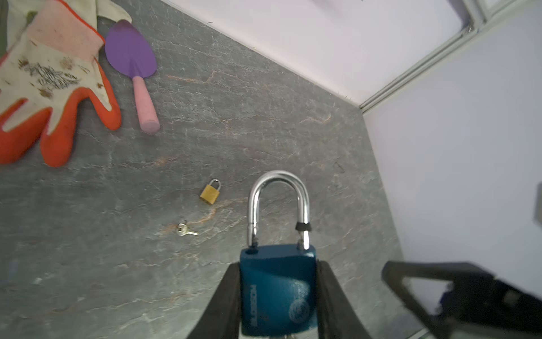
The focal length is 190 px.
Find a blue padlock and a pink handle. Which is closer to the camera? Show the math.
Blue padlock: at (277, 267), depth ≈ 8.7 cm
Pink handle: at (149, 124), depth ≈ 28.4 cm
Depths: 8.7 < 28.4
Closer: blue padlock
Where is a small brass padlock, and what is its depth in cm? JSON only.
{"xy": [209, 194], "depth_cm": 32.2}
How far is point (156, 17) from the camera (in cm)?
40.3
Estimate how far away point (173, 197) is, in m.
0.300
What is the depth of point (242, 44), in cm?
52.6
